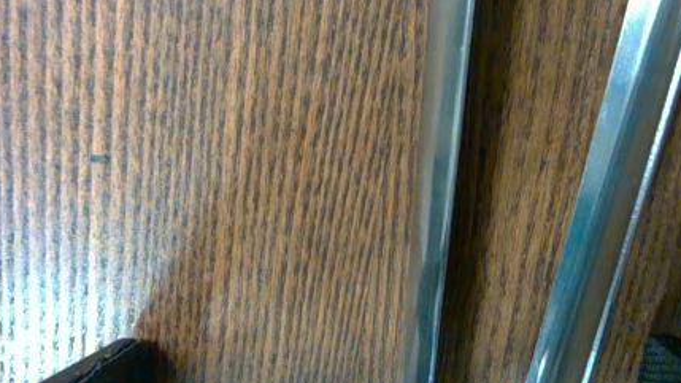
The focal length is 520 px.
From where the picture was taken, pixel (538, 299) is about 0.09 meters away.
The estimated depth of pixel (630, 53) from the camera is 0.08 meters.
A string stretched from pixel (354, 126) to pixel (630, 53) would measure 0.05 meters.
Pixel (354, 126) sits 0.09 meters from the camera.
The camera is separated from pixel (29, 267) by 0.10 meters.
